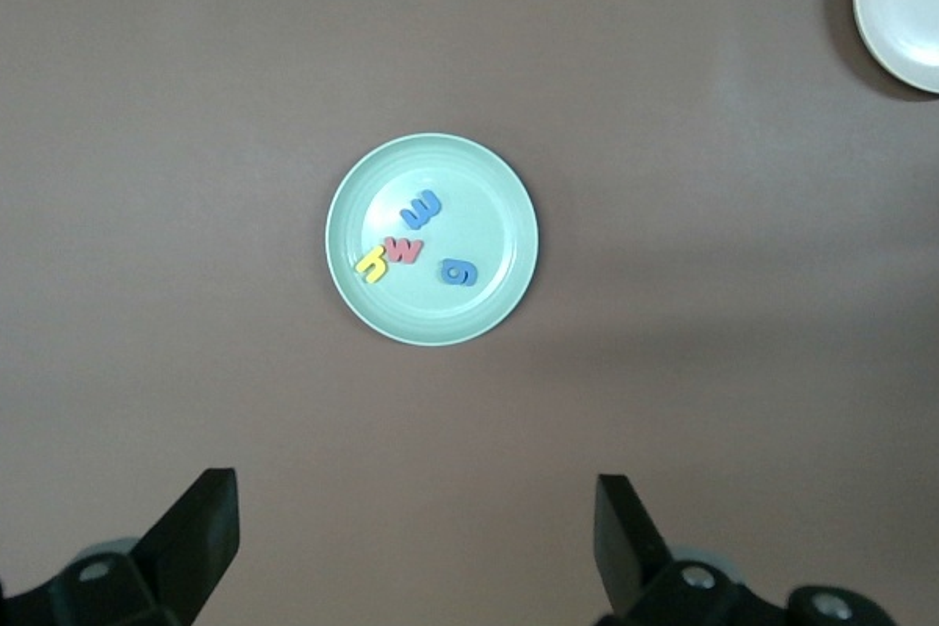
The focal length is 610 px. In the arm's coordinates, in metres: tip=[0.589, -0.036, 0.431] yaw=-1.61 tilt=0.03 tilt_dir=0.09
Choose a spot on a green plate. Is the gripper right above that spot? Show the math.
Green plate: at (437, 190)
Going straight down, the gripper lands at: (449, 312)
Error right in the picture ≈ -0.009 m
Error up in the picture ≈ 0.119 m
Picture right, in the arm's axes = (cos(yaw), sin(yaw)) = (cos(-1.61), sin(-1.61)) = (-0.039, -0.999)
Picture up, in the arm's axes = (-sin(yaw), cos(yaw)) = (0.999, -0.039)
Move = error right × picture right + error up × picture up = -0.009 × (-0.039, -0.999) + 0.119 × (0.999, -0.039) = (0.119, 0.004) m
Goal = tip + move = (0.589, -0.036) + (0.119, 0.004) = (0.708, -0.032) m
Length of the move = √(0.119² + 0.004²) = 0.119 m
Lined up (within 0.02 m)? 0.119 ≥ 0.02, so no
